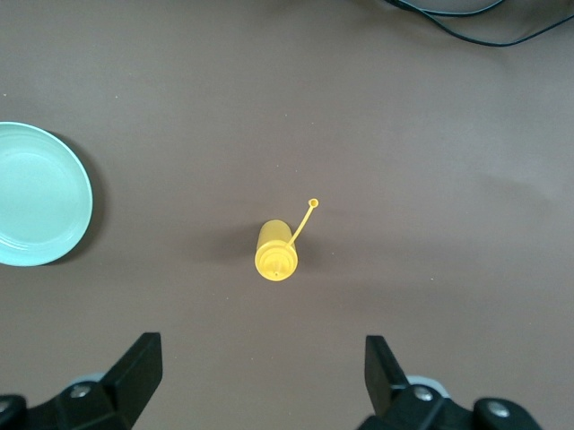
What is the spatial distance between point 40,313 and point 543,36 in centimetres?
86.0

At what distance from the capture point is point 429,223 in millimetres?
539

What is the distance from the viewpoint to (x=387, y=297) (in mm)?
554

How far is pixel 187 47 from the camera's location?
479 mm

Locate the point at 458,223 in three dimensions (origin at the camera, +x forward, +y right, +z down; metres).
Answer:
(0.542, 0.266, 0.011)

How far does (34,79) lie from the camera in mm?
474

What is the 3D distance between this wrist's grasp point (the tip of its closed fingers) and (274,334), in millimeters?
411

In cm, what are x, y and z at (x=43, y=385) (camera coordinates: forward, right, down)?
(54.5, -38.9, 26.9)

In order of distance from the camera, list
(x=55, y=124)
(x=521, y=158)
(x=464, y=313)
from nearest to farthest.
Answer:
1. (x=55, y=124)
2. (x=521, y=158)
3. (x=464, y=313)

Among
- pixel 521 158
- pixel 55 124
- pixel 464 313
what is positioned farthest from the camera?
pixel 464 313

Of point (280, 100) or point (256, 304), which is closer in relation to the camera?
point (280, 100)

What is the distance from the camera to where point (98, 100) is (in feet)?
1.584

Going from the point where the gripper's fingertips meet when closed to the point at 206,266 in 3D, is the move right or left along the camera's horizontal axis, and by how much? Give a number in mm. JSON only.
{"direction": "left", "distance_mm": 115}

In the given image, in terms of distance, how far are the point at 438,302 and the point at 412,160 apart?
0.768 ft

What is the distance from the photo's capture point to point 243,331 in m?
0.550

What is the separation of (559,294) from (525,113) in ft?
1.001

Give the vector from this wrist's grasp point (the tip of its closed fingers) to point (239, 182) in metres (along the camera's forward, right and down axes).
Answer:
(0.348, -0.062, -0.110)

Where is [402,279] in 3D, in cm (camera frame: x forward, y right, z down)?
(55.1, 18.0, 10.1)

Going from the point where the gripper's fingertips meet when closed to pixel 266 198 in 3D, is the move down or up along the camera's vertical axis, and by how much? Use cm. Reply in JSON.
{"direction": "up", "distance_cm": 8.7}

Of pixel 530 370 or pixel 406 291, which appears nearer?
pixel 406 291

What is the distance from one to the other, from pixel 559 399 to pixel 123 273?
766 millimetres

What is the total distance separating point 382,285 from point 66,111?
53.1cm

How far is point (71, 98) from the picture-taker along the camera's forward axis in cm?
48.1

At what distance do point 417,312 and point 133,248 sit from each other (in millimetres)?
457

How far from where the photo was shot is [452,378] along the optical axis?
585 mm

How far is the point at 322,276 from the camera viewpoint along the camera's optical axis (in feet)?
1.777

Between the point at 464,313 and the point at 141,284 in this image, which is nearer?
the point at 141,284
